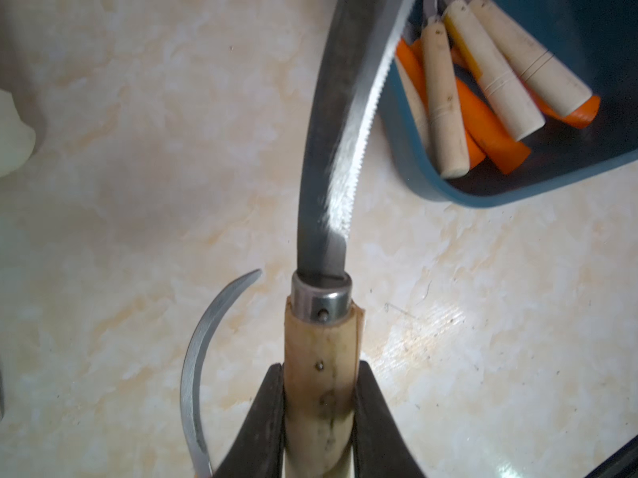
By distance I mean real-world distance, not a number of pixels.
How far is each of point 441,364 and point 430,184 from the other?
165 millimetres

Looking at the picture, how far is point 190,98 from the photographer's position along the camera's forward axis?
8.94 inches

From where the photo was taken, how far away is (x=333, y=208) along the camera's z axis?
0.060 metres

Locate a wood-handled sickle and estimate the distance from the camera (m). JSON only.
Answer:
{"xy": [332, 165], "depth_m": 0.056}

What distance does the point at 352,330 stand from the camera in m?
0.068

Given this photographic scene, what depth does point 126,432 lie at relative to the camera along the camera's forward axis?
0.222 meters

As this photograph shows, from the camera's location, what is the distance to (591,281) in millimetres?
279

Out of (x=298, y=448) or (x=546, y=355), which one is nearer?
(x=298, y=448)

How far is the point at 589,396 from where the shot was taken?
278 mm

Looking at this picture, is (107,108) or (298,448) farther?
(107,108)

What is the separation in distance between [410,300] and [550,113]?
0.208 meters

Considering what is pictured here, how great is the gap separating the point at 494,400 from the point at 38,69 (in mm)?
488

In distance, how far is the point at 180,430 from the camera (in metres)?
0.227

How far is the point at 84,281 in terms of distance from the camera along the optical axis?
217 mm

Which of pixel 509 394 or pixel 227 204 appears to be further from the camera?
pixel 509 394

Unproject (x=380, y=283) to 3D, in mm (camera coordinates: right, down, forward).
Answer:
(56, 37, 249)

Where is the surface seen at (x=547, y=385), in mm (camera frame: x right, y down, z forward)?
(223, 134, 272)

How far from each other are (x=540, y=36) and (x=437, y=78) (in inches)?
6.06
